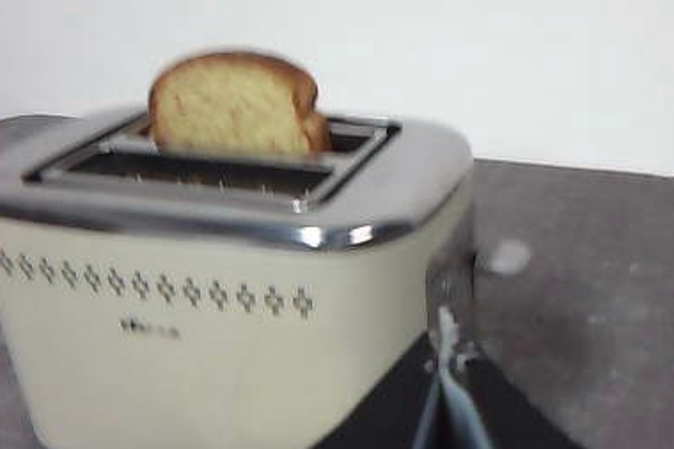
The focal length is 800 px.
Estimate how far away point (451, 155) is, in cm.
41.0
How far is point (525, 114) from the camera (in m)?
0.82
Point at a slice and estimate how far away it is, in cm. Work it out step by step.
Pixel: (238, 103)
Endpoints: (148, 104), (316, 104)
Apparent size = 316 - 148 = 168 px
Actual size ≈ 9.7 cm
Depth = focal length * actual size / apparent size = 800 * 9.7 / 168 = 46.2 cm
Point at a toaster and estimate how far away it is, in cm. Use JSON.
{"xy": [220, 307], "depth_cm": 36.1}
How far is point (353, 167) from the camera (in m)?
0.40
